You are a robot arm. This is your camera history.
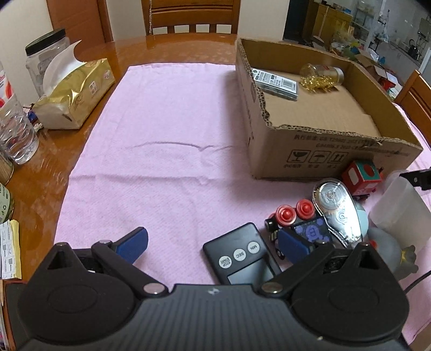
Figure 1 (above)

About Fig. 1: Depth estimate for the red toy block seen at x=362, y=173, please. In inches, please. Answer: about 6.6 in
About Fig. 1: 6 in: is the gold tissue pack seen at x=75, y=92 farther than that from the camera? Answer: yes
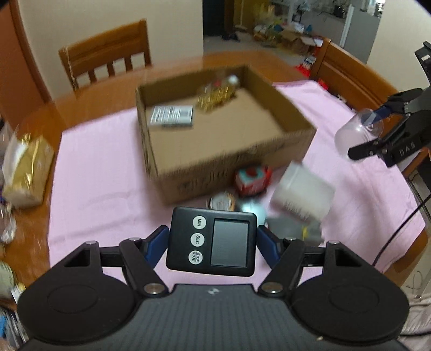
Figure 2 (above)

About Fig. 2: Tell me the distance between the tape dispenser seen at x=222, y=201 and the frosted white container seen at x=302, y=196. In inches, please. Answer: about 4.3 in
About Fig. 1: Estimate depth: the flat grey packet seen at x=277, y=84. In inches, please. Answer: about 11.0 in
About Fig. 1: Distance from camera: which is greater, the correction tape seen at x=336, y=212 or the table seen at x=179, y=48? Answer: the table
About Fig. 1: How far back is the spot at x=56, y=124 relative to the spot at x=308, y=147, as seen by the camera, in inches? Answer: about 3.0 in
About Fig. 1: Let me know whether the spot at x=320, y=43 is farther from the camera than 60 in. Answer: yes
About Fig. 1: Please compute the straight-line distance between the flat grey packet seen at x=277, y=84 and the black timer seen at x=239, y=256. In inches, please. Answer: about 10.2 in
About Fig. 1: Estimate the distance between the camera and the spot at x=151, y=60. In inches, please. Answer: about 14.5 in
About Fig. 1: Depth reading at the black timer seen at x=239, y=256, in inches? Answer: about 6.4 in
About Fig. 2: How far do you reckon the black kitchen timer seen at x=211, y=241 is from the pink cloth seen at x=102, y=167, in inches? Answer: about 11.3 in
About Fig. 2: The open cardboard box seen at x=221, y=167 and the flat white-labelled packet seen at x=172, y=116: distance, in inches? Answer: about 6.9 in
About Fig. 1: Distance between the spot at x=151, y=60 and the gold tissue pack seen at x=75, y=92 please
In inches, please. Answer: about 8.1 in
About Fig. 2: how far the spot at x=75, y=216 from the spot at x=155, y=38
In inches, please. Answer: about 80.2 in
